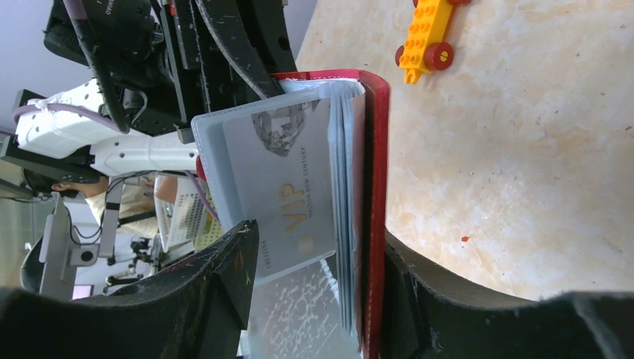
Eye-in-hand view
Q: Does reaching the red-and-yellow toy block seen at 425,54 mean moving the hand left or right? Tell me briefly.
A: The answer is right.
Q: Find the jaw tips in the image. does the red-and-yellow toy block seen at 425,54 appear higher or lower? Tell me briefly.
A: The red-and-yellow toy block seen at 425,54 is higher in the image.
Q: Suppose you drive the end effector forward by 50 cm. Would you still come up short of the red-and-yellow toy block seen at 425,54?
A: no
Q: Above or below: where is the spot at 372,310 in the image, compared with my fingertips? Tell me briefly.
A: In the image, the spot at 372,310 is below the fingertips.
